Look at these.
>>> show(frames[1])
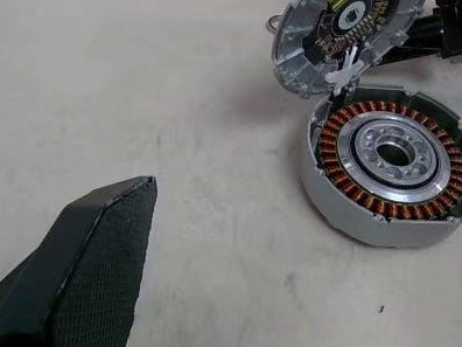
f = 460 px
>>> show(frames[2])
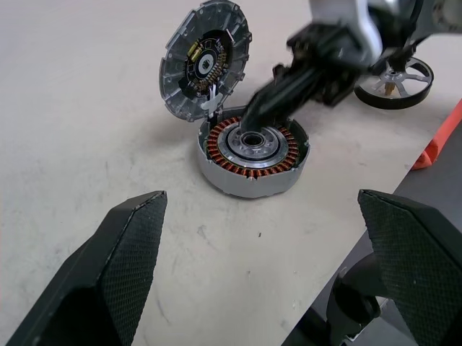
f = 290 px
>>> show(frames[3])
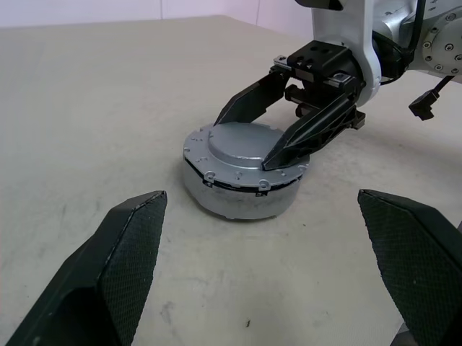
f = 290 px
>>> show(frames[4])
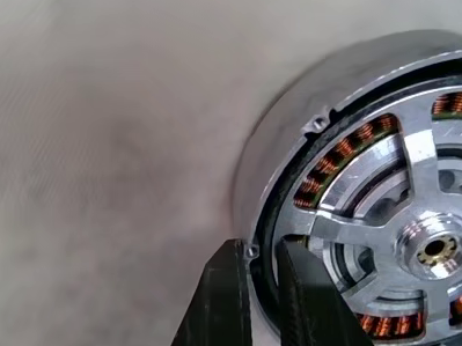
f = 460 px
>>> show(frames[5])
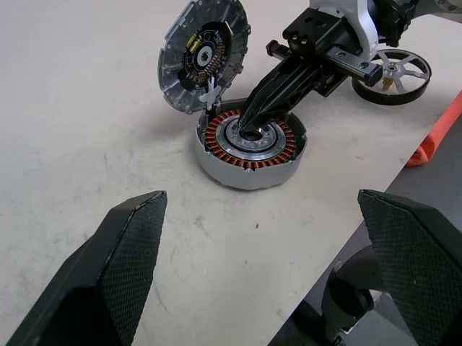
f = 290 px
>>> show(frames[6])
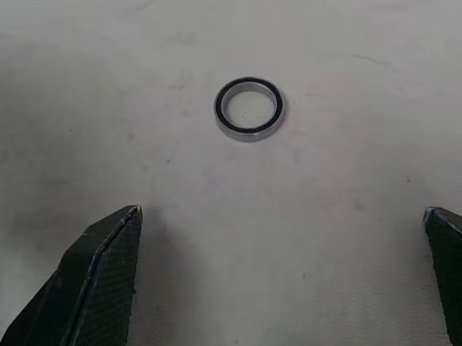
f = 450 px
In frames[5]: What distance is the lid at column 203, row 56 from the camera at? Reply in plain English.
I'd estimate 20.2 cm.
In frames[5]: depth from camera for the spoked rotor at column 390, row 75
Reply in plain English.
Estimated at 31.9 cm.
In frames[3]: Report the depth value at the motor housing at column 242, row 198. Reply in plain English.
Approximately 18.4 cm.
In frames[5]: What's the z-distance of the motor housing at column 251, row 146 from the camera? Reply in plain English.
The camera is 22.7 cm from the motor housing at column 251, row 146.
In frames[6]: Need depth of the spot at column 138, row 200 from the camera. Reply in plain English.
Depth: 11.4 cm.
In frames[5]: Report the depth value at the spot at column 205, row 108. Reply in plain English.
I'd say 23.7 cm.
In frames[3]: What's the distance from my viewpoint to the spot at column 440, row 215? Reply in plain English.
Depth: 7.1 cm.
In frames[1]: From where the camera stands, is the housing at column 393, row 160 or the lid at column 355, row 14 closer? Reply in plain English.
Pretty sure it's the lid.
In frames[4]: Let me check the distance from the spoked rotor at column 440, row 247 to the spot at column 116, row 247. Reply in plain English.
8.0 cm
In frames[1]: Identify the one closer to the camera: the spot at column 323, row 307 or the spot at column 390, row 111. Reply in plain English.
The spot at column 323, row 307 is closest.
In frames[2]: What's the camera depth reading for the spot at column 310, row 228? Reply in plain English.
21.1 cm or so.
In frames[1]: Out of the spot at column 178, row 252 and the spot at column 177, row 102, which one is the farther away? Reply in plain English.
The spot at column 177, row 102 is more distant.
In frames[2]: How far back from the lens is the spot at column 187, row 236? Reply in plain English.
Roughly 20.4 cm.
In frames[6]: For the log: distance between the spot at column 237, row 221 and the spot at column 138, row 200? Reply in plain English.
Best guess: 2.6 cm.
